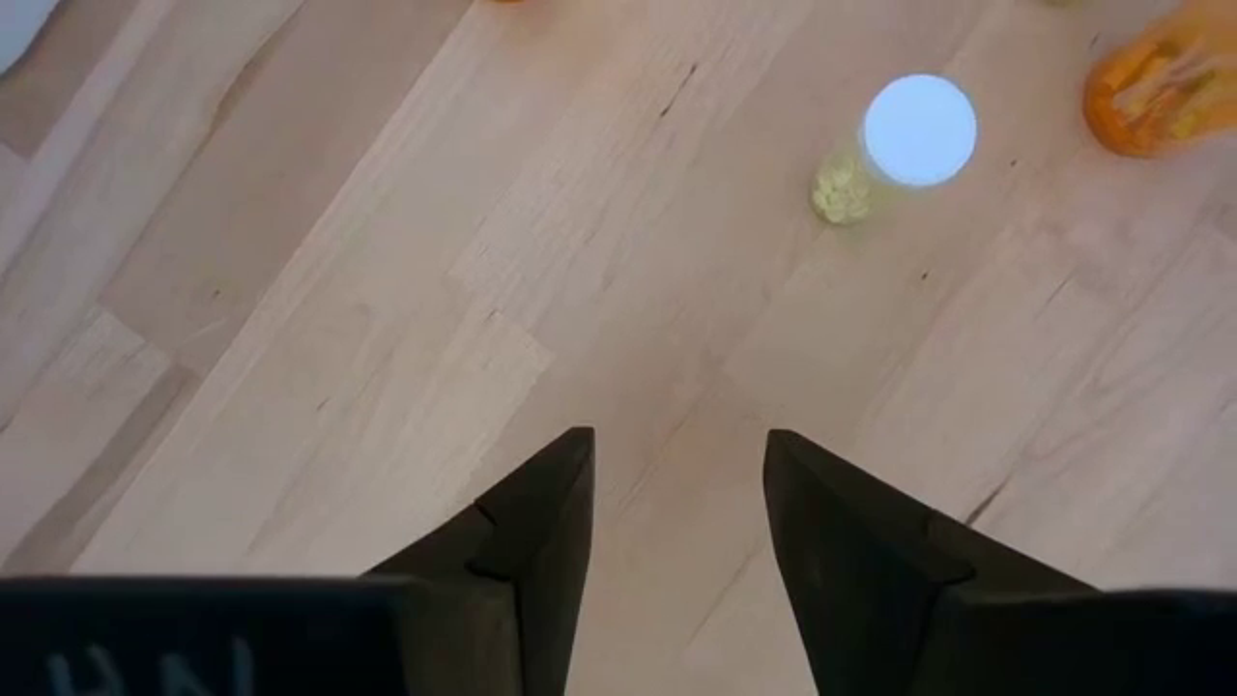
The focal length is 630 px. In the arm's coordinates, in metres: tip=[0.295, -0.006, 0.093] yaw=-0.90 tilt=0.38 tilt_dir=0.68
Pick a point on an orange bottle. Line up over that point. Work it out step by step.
Orange bottle: pixel (1162, 86)
Going straight down, the gripper lands at: (655, 421)
Error right in the image ~ 0.158 m
Error up in the image ~ 0.106 m
Image right, in the arm's axes = (cos(yaw), sin(yaw)) = (cos(-0.90), sin(-0.90)) = (0.622, -0.783)
Image up, in the arm's axes = (-sin(yaw), cos(yaw)) = (0.783, 0.622)
Move = error right * image right + error up * image up = 0.158 * (0.622, -0.783) + 0.106 * (0.783, 0.622) = (0.181, -0.058) m
Target = tip + move = (0.295, -0.006) + (0.181, -0.058) = (0.476, -0.064) m
Distance to move = sqrt(0.181**2 + (-0.058)**2) = 0.190 m
Lined up already (within 0.02 m)? 0.190 >= 0.02, so no
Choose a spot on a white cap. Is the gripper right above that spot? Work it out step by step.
White cap: pixel (920, 126)
Going straight down, the gripper lands at: (655, 421)
Error right in the image ~ 0.060 m
Error up in the image ~ 0.075 m
Image right, in the arm's axes = (cos(yaw), sin(yaw)) = (cos(-0.90), sin(-0.90)) = (0.622, -0.783)
Image up, in the arm's axes = (-sin(yaw), cos(yaw)) = (0.783, 0.622)
Move = error right * image right + error up * image up = 0.060 * (0.622, -0.783) + 0.075 * (0.783, 0.622) = (0.096, 0.000) m
Target = tip + move = (0.295, -0.006) + (0.096, 0.000) = (0.391, -0.006) m
Distance to move = sqrt(0.096**2 + 0.000**2) = 0.096 m
Lined up (within 0.02 m)? 0.096 >= 0.02, so no
